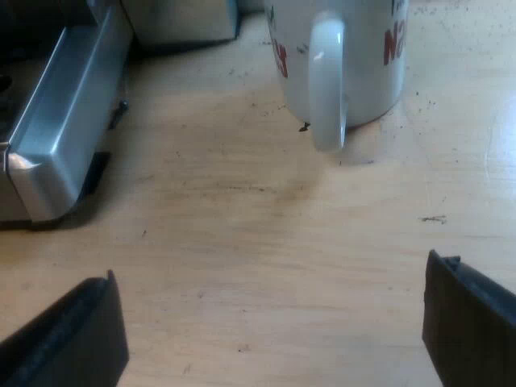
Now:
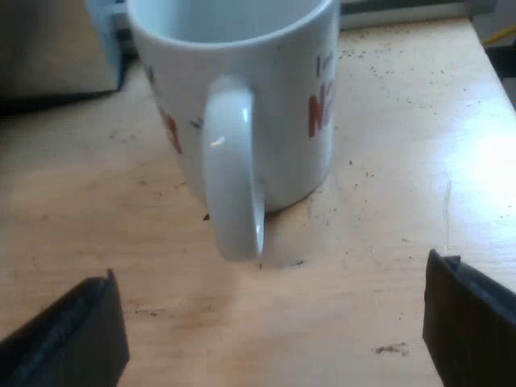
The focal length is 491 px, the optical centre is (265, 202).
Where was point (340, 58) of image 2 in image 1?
[414, 13]
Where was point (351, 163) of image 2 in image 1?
[417, 94]
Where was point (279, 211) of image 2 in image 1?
[356, 126]
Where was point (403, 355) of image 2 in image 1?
[442, 223]
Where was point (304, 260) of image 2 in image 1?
[374, 161]
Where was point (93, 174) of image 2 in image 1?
[217, 99]
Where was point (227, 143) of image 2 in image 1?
[325, 58]
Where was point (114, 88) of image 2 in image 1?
[232, 37]
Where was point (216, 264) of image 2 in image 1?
[307, 161]
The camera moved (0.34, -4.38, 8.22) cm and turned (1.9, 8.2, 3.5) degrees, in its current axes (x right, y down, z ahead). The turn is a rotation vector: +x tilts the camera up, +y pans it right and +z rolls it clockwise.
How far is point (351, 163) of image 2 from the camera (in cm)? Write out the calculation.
Match in image 1: (417, 94)
Lens distortion: small
Corrected for the turn = (417, 94) rotated by (-1.9, -8.2, -3.5) degrees = (336, 108)
Disparity in y = 108 - 163 = -55 px
Pixels from centre = 108 - 202 = -94 px
Depth = (focal length * move down - pixels from centre * move ahead) / disparity = (491 * (-4.38) - (-94) * 8.22) / (-55) = (-2150.58 - (-772.68)) / (-55) = -1377.9 / (-55) = 25.1 cm
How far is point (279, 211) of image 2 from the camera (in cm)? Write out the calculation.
Match in image 1: (356, 126)
Lens distortion: small
Corrected for the turn = (356, 126) rotated by (-1.9, -8.2, -3.5) degrees = (280, 140)
Disparity in y = 140 - 211 = -71 px
Pixels from centre = 140 - 202 = -62 px
Depth = (focal length * move down - pixels from centre * move ahead) / disparity = (491 * (-4.38) - (-62) * 8.22) / (-71) = (-2150.58 - (-509.64)) / (-71) = -1640.94 / (-71) = 23.1 cm
